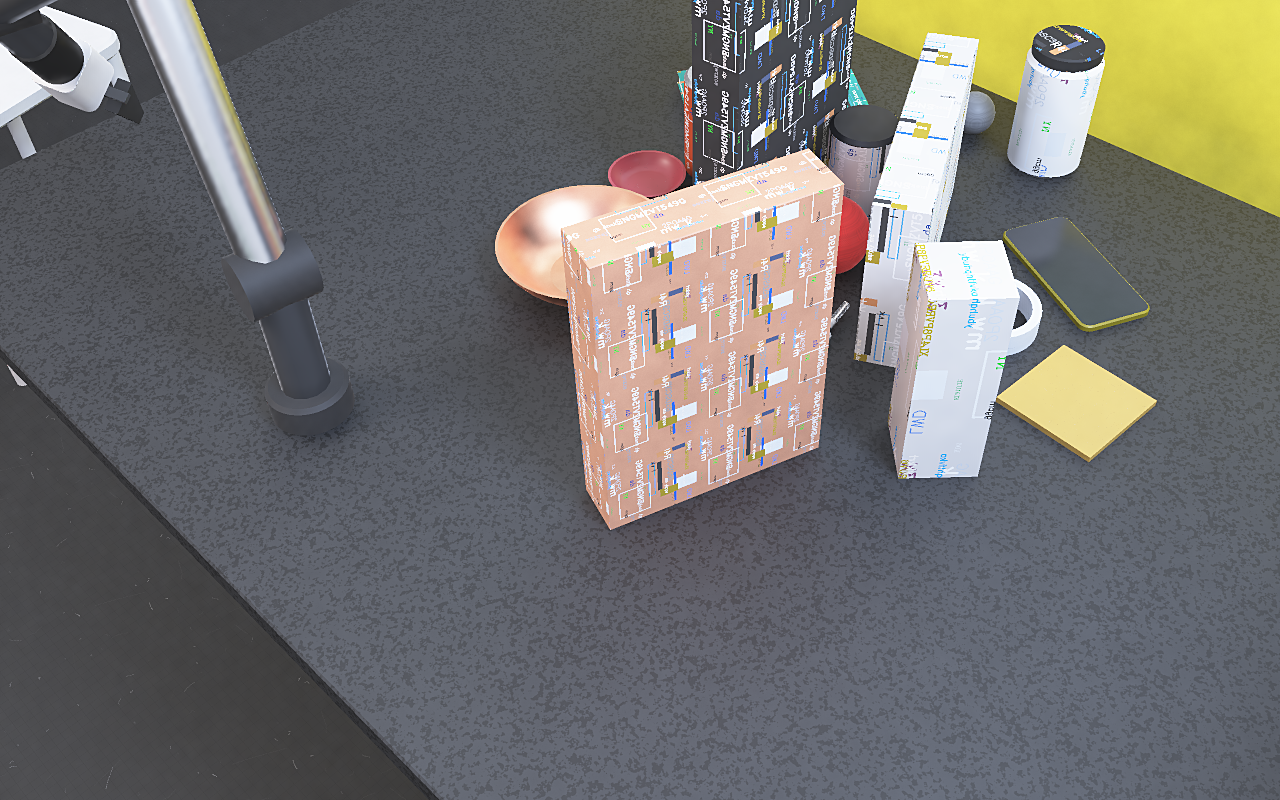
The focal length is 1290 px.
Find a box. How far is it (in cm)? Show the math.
Location: (950, 357)
Opposite edges: (898, 352), (1002, 367)
Apparent size = √((1002 − 898)² + (367 − 352)²) = 105 px
Physical size ≈ 8.7 cm
Depth = focal length × physical size / apparent size = 1290 × 8.7 / 105 = 106.9 cm
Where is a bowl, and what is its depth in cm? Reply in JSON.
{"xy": [647, 173], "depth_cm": 144.2}
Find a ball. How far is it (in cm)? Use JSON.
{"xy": [978, 113], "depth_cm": 144.5}
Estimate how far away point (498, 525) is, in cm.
110.7
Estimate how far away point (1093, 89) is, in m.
1.341
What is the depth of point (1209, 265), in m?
1.309
